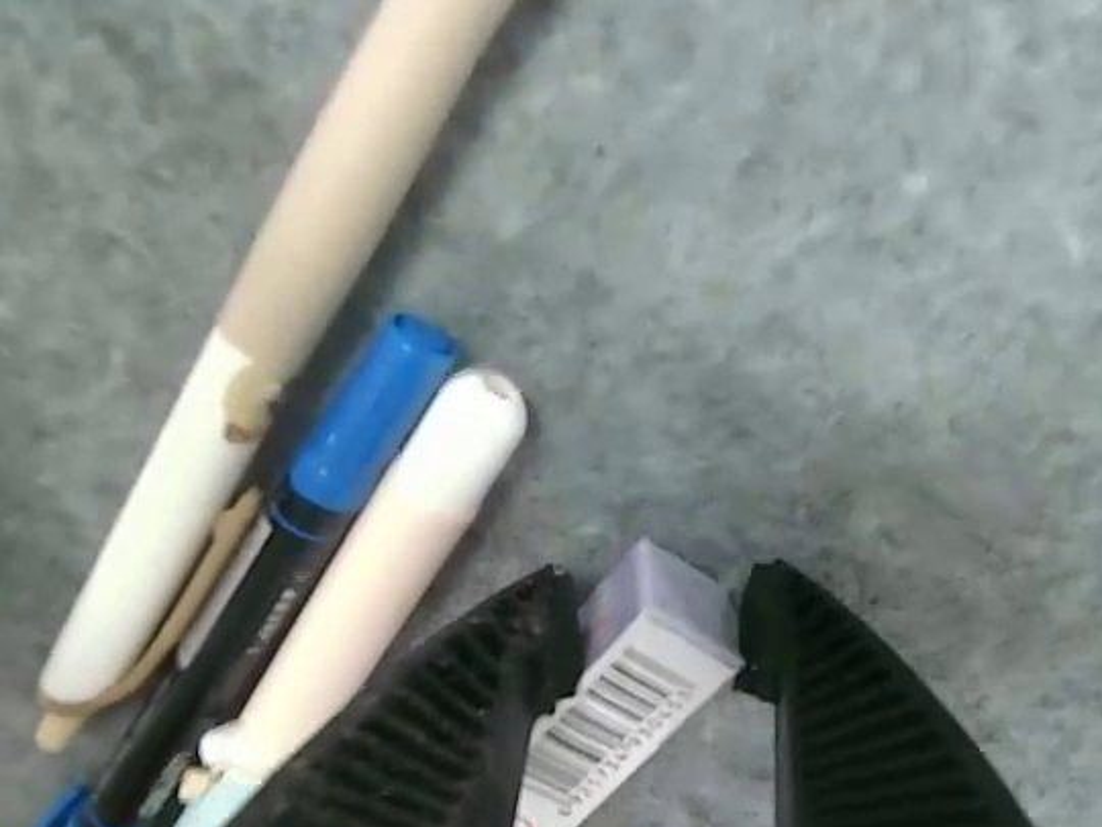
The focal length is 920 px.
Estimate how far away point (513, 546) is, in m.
0.129
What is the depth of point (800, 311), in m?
0.111
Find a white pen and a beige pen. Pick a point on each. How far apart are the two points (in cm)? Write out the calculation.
White pen: at (390, 574), depth ≈ 12.0 cm
Beige pen: at (309, 268), depth ≈ 10.4 cm
Offset in the image plane ≈ 3.6 cm
Depth offset = 12.0 - 10.4 = 1.6 cm
Distance = sqrt(offset in the image plane^2 + depth offset^2) = sqrt(3.6^2 + 1.6^2) = 3.9 cm
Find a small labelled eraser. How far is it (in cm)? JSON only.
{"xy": [623, 685], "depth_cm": 12.4}
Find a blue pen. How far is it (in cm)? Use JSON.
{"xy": [337, 438], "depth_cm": 11.4}
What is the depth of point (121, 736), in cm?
14.8
